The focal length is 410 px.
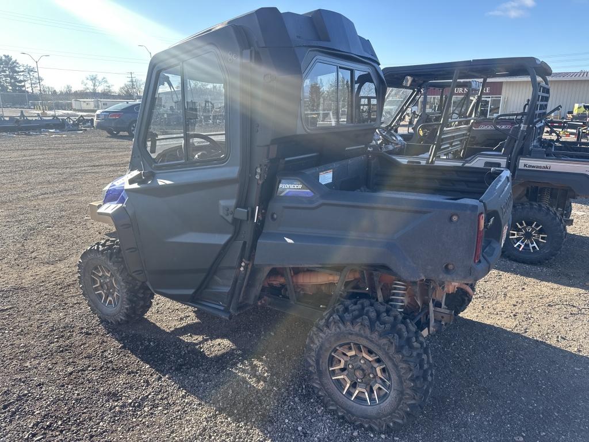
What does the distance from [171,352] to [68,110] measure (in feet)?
174

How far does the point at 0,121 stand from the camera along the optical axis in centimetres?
2123

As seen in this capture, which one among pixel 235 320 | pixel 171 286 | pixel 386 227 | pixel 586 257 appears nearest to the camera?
pixel 386 227

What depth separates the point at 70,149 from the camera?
628 inches

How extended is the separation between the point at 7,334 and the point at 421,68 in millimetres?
5844

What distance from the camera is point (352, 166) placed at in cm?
362

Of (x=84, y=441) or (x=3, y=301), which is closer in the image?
(x=84, y=441)

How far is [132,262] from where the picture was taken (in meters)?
3.38

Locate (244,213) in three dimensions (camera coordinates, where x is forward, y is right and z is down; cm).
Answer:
(274, -34, -5)

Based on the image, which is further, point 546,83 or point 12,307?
point 546,83

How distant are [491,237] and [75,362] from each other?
11.1 feet

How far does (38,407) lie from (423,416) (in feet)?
8.65

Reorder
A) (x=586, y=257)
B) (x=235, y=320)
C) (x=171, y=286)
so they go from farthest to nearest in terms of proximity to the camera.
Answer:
(x=586, y=257) → (x=235, y=320) → (x=171, y=286)

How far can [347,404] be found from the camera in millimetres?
2697

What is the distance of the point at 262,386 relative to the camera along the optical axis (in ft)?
9.96

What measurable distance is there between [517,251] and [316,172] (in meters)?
3.95

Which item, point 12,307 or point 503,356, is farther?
point 12,307

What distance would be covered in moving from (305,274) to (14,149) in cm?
1649

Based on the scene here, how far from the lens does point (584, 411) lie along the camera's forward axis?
9.27 ft

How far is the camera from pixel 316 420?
2.74 meters

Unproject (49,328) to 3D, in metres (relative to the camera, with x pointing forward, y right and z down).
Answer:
(3.77, -2.26, 0.99)

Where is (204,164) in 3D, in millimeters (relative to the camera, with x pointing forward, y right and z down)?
(2914, -643, -400)

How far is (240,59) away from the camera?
2580 millimetres
